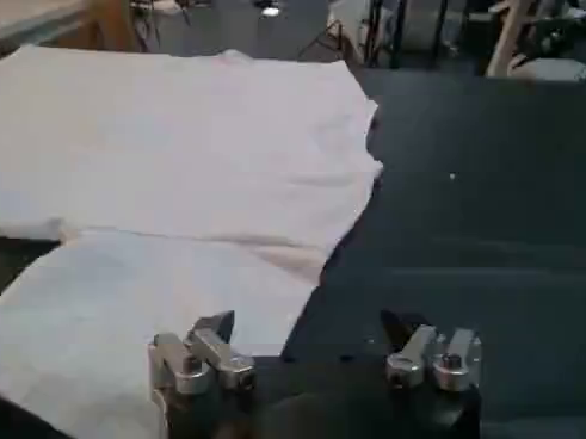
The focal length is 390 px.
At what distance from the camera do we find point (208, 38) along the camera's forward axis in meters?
3.799

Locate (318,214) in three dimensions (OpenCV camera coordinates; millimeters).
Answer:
(21, -4, 338)

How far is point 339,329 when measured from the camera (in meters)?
0.250

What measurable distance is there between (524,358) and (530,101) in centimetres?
45.1

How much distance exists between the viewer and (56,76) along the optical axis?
580 mm

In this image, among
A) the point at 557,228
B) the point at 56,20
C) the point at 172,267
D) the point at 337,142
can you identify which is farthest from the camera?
the point at 56,20

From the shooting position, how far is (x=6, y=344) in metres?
0.225

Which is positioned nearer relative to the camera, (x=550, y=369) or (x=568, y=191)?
(x=550, y=369)

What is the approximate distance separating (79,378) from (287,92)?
44.7cm

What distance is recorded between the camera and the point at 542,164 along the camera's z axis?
0.421 meters

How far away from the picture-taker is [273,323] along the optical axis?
0.246 meters

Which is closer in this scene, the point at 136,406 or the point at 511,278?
the point at 136,406

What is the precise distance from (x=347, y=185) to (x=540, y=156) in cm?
23.4

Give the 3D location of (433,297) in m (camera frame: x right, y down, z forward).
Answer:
(0.099, 0.055, 0.273)

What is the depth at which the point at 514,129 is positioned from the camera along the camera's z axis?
19.08 inches

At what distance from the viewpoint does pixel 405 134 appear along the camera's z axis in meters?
0.466

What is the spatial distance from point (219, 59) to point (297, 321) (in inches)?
21.24

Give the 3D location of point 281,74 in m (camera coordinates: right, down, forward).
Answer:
(-0.019, -0.224, 0.605)

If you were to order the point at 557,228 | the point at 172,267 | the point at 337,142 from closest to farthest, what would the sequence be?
the point at 172,267 → the point at 557,228 → the point at 337,142

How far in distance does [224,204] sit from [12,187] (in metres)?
0.200

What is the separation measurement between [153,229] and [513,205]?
322 mm

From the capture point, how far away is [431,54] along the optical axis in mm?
3504
